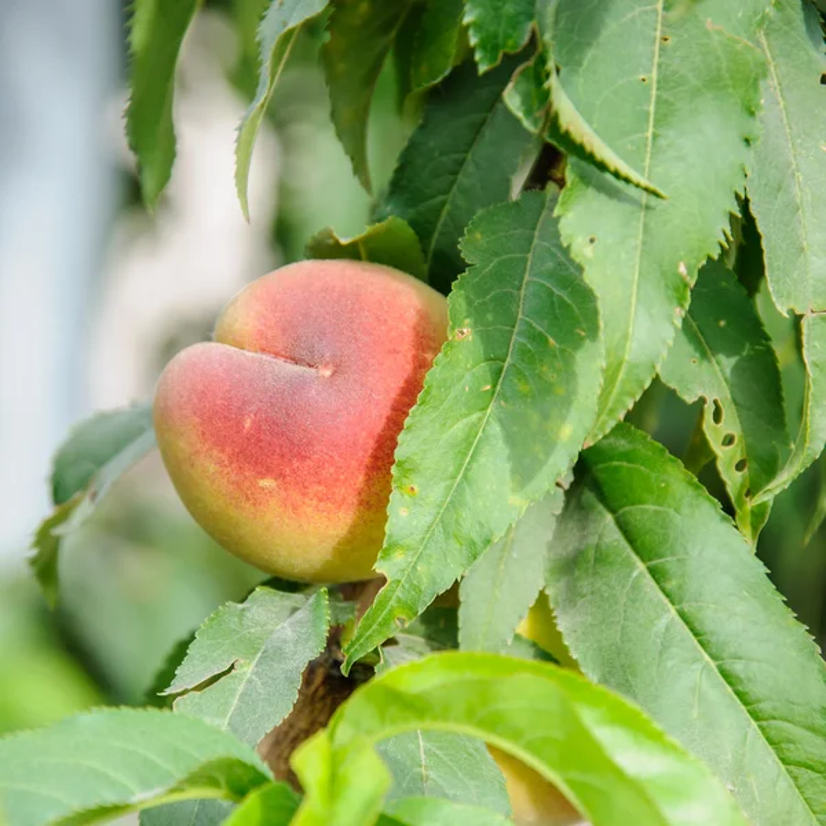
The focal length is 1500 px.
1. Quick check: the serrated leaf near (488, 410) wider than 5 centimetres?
no
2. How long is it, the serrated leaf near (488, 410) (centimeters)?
9.9
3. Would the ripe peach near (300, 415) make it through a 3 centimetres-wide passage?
no
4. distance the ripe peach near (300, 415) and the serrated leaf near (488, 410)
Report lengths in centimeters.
4.5
